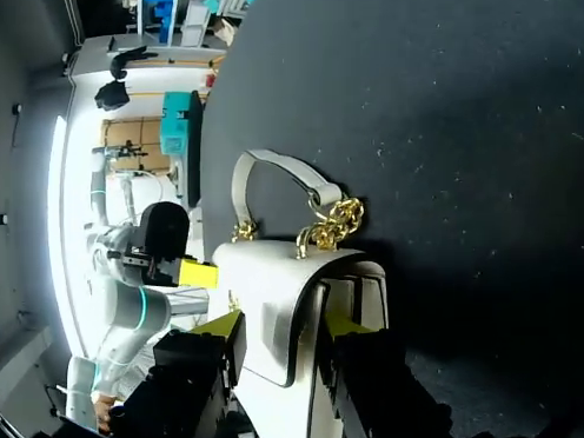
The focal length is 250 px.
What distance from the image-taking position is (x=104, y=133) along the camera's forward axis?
2.546 meters

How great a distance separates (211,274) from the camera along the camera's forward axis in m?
0.239

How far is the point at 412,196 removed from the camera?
3.81 inches

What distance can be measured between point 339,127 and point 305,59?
0.076 meters

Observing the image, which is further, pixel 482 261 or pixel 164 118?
pixel 164 118

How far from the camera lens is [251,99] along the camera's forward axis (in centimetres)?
28.0

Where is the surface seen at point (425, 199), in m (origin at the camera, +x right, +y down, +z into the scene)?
(0.054, -0.008, 0.091)

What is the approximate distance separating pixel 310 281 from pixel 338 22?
158 millimetres

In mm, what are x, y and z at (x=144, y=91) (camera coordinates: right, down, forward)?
(-2119, -1866, 2803)

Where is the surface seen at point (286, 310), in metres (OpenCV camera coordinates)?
(-0.002, 0.040, 0.105)

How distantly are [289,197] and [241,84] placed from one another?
22.0 centimetres

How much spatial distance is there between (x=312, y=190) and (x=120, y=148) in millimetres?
1560

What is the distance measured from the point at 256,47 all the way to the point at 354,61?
0.686 ft

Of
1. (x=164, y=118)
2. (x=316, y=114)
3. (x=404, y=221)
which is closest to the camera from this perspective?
(x=404, y=221)

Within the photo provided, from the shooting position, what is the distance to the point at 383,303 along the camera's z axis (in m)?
0.103

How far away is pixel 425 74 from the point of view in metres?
0.081

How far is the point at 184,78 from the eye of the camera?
2946 millimetres

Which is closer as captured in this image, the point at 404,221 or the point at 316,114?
the point at 404,221

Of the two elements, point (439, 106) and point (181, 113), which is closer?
point (439, 106)

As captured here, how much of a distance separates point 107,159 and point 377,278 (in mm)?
1555

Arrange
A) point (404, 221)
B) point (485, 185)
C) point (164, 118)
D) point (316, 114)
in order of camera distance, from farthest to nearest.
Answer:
point (164, 118), point (316, 114), point (404, 221), point (485, 185)

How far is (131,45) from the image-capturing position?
2389mm

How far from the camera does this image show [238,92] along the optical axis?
1.096 ft
